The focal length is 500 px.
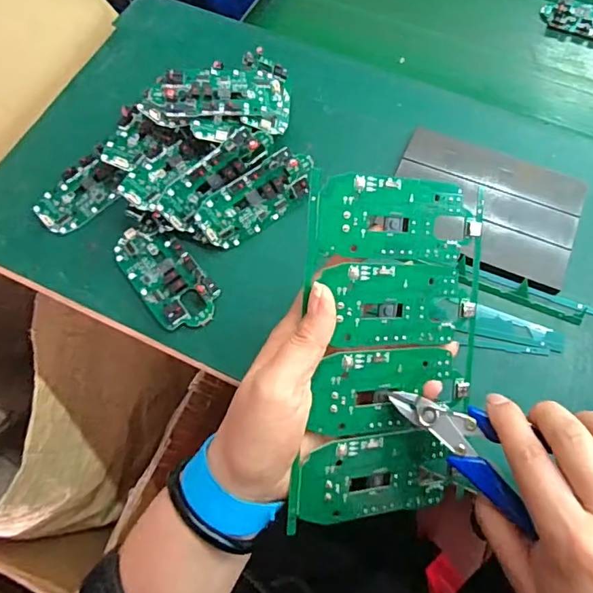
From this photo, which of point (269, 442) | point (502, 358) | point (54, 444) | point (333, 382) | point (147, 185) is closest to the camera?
point (269, 442)

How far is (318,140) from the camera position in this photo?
42.7cm

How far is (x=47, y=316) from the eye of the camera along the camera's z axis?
1.883 ft

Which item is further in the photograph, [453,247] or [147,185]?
[147,185]

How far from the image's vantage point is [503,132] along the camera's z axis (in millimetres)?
397

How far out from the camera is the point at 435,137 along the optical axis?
0.400 meters

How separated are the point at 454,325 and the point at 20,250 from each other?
345mm

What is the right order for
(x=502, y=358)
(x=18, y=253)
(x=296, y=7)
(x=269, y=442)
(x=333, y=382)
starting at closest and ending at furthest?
(x=269, y=442) → (x=333, y=382) → (x=502, y=358) → (x=18, y=253) → (x=296, y=7)

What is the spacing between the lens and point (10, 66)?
492 mm

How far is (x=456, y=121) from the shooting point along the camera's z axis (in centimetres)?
40.9

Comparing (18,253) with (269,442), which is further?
(18,253)

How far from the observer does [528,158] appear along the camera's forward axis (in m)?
0.383

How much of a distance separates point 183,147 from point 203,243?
0.260 ft

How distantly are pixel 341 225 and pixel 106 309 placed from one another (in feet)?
0.739

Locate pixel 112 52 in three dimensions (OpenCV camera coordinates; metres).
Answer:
(-0.174, -0.238, 0.488)

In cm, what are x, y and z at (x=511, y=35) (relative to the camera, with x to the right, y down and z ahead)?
(21.6, -26.1, 44.4)

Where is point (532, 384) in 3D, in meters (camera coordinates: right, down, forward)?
(0.167, 0.060, 0.342)

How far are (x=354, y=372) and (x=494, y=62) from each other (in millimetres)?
340

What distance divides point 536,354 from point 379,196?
0.585 ft

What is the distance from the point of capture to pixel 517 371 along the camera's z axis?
0.345 m

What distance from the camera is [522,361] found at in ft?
1.137

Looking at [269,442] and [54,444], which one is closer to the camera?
[269,442]

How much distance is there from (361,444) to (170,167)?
25.5 centimetres
